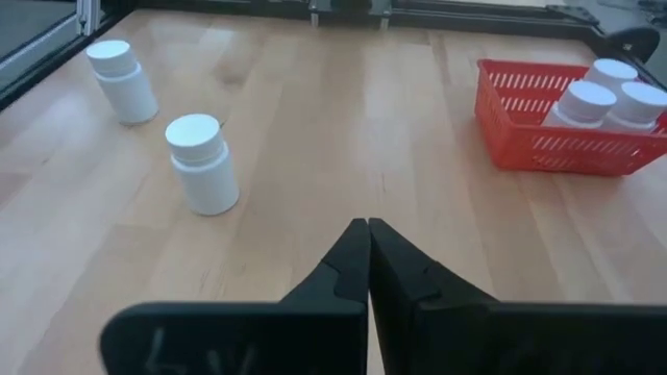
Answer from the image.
what is distance of the surface at (283, 116) to the camera
(Unit: metres) Return JSON.
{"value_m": 0.363}
Tell me: the surface at (341, 80) or the surface at (560, 209), which is nearer the camera? Return JSON.
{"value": "surface at (560, 209)"}
Could you estimate how far the surface at (543, 184) is from the camera? (Unit: metres) Return JSON.
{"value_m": 0.307}
Measure the straight-line distance from the surface at (543, 184) to the surface at (283, 116). (Unit: metres) Return JSON.
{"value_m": 0.261}
